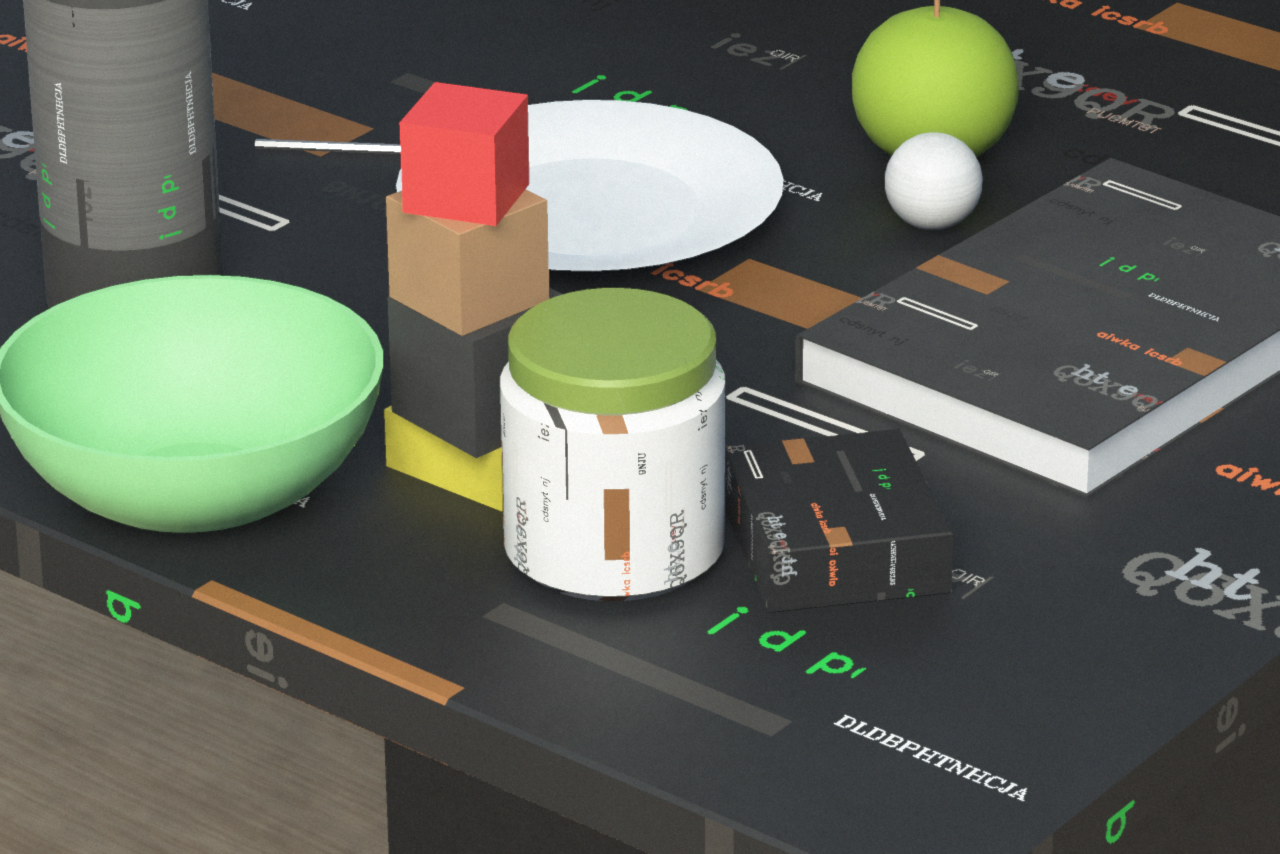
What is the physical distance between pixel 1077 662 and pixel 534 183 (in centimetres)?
45.2

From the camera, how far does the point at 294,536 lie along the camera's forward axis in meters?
1.866

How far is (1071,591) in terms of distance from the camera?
182.6 cm

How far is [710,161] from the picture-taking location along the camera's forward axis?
2.133 meters

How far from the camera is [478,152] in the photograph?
181.6 centimetres

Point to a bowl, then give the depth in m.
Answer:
[190,398], 1.938 m

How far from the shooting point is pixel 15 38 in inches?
89.76

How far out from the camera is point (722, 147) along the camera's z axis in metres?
2.140

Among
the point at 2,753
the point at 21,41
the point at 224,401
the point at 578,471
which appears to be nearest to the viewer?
the point at 578,471

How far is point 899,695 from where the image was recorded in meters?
1.762

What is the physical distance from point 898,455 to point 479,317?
0.172 m

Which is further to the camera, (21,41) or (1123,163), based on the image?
(21,41)

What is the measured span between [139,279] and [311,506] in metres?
0.169

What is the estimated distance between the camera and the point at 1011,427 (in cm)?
190.4

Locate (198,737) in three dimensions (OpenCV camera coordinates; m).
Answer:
(-0.309, 0.217, 3.338)

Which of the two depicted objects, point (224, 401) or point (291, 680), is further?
point (224, 401)

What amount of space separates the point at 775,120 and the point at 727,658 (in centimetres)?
46.9

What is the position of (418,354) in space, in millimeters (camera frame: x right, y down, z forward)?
(-87, -28, 1872)
